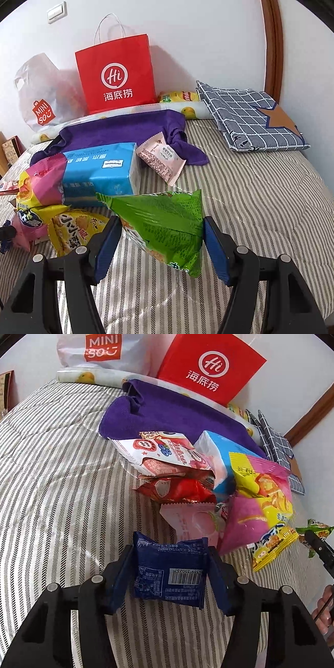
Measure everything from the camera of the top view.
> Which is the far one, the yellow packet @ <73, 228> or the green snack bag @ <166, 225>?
the yellow packet
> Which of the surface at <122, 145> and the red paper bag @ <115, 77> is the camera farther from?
the red paper bag @ <115, 77>
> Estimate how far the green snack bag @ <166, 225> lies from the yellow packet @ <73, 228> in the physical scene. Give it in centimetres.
about 11.3 cm
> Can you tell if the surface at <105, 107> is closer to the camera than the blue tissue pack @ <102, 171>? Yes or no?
no
